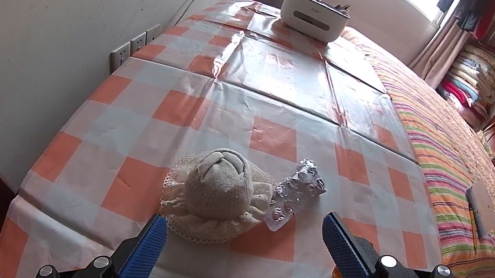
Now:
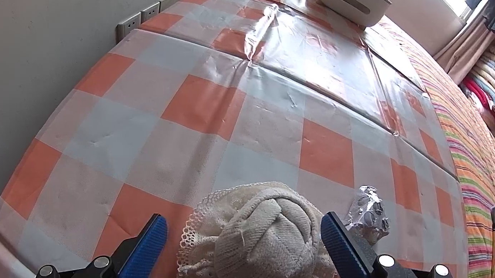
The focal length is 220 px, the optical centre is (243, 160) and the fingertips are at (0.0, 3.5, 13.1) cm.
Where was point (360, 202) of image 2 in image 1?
[298, 169]
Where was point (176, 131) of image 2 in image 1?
[162, 125]
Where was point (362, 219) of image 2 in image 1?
[296, 176]
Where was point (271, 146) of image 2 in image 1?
[229, 134]
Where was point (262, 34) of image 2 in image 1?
[227, 58]
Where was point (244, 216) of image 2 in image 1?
[200, 161]
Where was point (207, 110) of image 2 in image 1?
[184, 112]
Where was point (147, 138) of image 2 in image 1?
[142, 129]
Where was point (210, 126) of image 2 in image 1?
[186, 121]
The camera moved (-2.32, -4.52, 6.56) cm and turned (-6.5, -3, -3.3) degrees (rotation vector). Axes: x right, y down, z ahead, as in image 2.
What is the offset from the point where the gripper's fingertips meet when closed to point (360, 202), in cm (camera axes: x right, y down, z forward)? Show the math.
Match in image 1: (298, 169)
Lens distortion: too large to triangulate
Depth by eye ≈ 15.8 cm
Right of the camera ≈ 9.4 cm
Down from the camera ≈ 3.4 cm
From the fingertips = (right, down, depth) - fingertips = (9.4, 3.4, 15.8) - (0.0, 3.5, 13.1) = (9.4, -0.1, 2.7) cm
Between the fingers? no
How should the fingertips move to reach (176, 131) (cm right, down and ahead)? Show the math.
Match in image 1: (162, 125)
Lens distortion: small
Without the rotation = (162, 125) rotated by (6.5, 3, 3.3) degrees = (176, 95)
Shift in y = 95 - 131 = -36 px
Pixels from centre = 95 - 160 = -65 px
Depth = (focal length · move down - pixels from centre · move ahead) / shift = (220 · (-4.52) - (-65) · 6.56) / (-36) = (-994.4 - (-426.4)) / (-36) = -568 / (-36) = 15.8 cm
Right of the camera ≈ -5.0 cm
Down from the camera ≈ -2.1 cm
From the fingertips = (right, down, depth) - fingertips = (-5.0, -2.1, 15.8) - (0.0, 3.5, 13.1) = (-5.0, -5.6, 2.7) cm
Between the fingers? no
